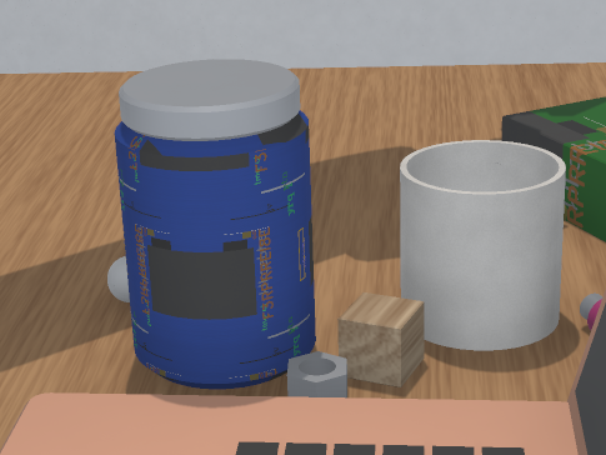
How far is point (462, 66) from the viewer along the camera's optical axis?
42.90 inches

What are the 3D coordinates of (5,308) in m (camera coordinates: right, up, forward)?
(-0.153, -0.041, 0.694)

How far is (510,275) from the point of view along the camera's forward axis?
621mm

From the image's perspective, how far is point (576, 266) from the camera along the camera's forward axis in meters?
0.719

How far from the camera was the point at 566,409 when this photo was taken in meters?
0.557

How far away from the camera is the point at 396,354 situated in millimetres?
597

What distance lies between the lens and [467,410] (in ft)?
1.833

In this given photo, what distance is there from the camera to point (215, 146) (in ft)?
1.842

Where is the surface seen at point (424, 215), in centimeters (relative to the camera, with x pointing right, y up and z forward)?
(5.5, 0.5, 62.3)

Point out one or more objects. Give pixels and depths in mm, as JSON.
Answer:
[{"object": "mug", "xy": [482, 241], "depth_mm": 614}, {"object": "block", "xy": [381, 338], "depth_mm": 597}, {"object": "jar", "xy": [216, 220], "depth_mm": 570}, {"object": "nut", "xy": [317, 376], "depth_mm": 586}]

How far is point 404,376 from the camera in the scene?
1.982ft
